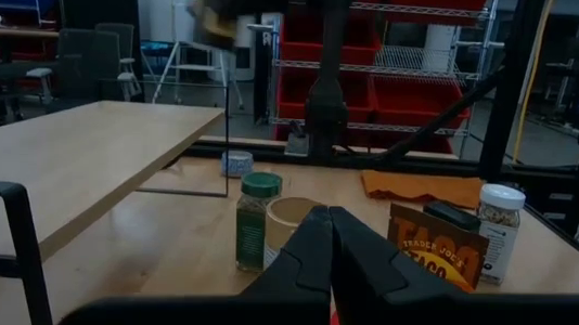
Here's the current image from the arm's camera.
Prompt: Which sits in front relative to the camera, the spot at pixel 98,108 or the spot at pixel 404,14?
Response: Going with the spot at pixel 98,108.

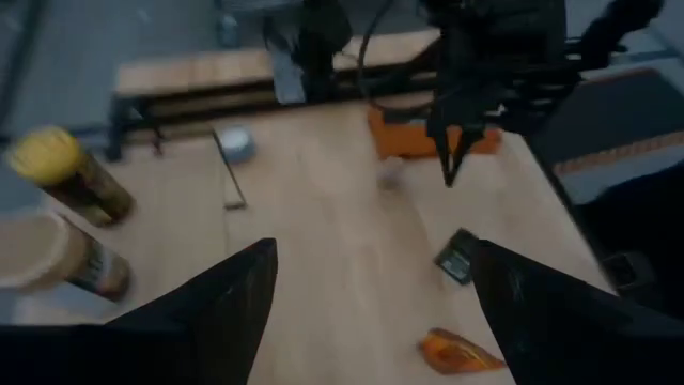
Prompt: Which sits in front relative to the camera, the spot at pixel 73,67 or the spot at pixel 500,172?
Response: Going with the spot at pixel 500,172.

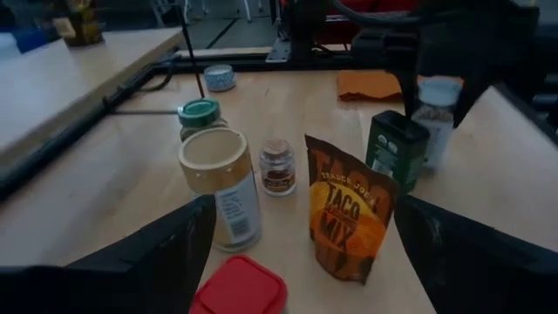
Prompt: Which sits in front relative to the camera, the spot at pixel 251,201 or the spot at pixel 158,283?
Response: Going with the spot at pixel 158,283.

